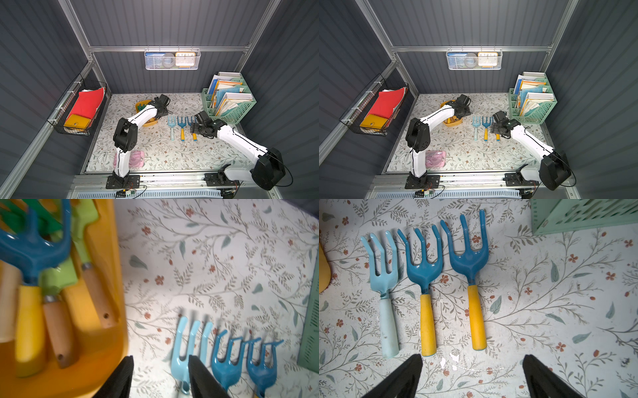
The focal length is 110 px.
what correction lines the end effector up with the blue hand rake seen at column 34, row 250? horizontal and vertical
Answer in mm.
151 millimetres left and 75 millimetres up, roughly.
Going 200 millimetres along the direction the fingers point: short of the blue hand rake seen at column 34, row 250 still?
no
